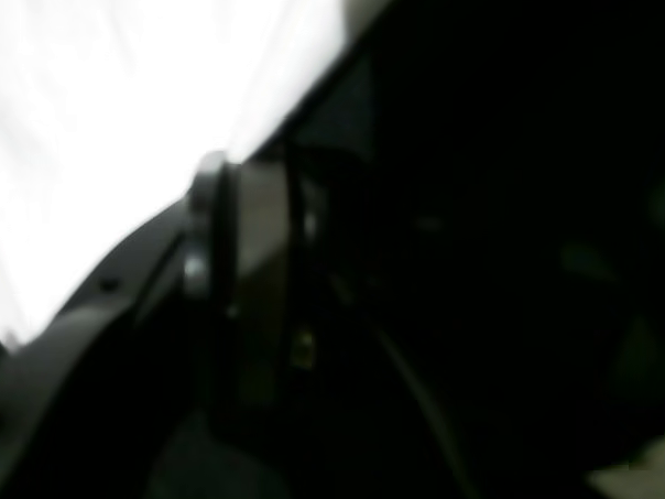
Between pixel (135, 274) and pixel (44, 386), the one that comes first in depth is pixel (44, 386).
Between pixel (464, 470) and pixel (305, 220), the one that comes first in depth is pixel (464, 470).
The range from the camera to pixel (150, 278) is 8.7cm.
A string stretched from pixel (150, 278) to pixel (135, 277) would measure 0.2cm.
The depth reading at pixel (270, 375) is 9.5cm.
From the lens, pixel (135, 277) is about 8.7cm away.
